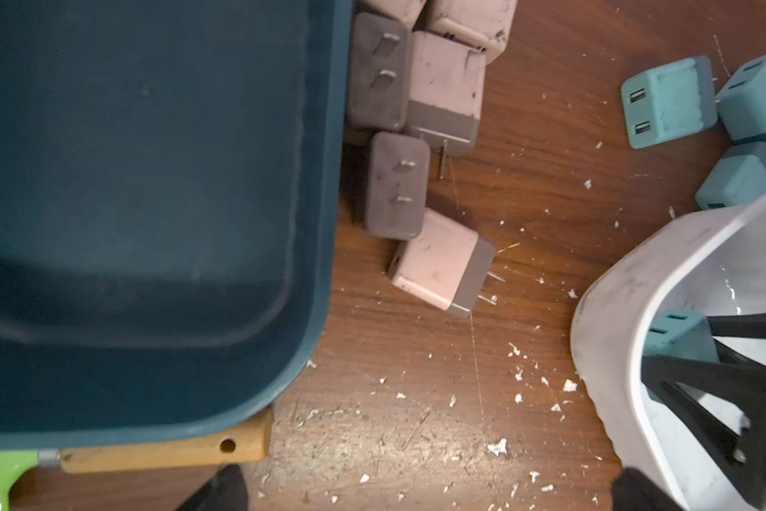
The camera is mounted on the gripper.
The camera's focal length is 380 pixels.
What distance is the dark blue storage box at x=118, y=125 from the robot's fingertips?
approximately 7.3 in
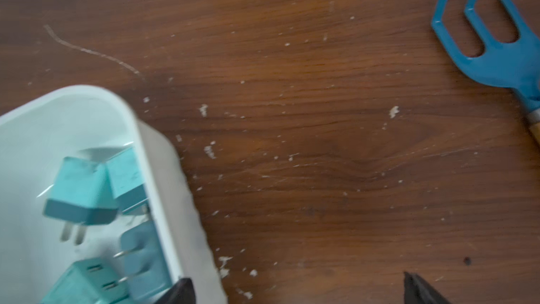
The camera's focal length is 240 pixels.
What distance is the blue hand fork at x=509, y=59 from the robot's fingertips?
approximately 9.3 in
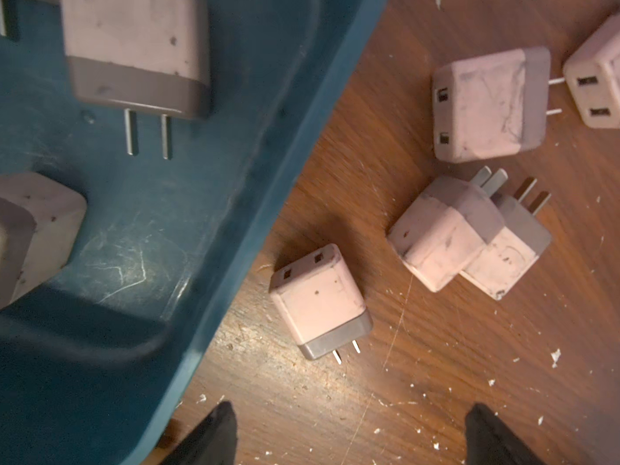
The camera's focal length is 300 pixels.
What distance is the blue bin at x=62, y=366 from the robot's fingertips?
approximately 6.1 in
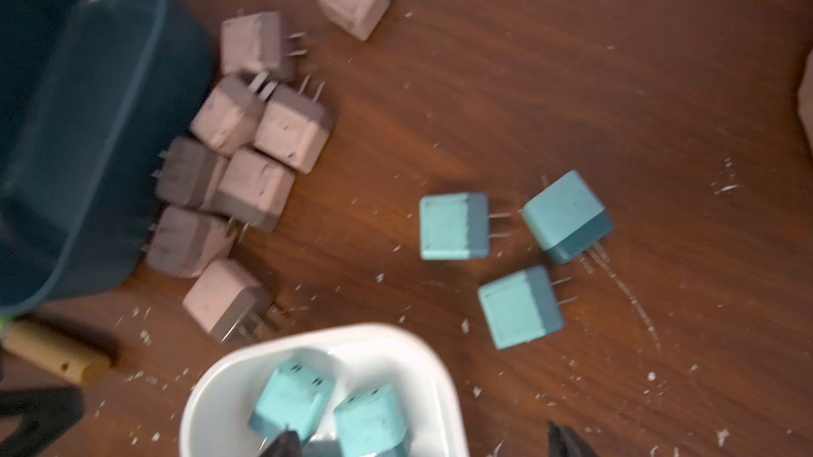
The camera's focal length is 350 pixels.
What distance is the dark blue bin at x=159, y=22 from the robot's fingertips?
approximately 10.6 in
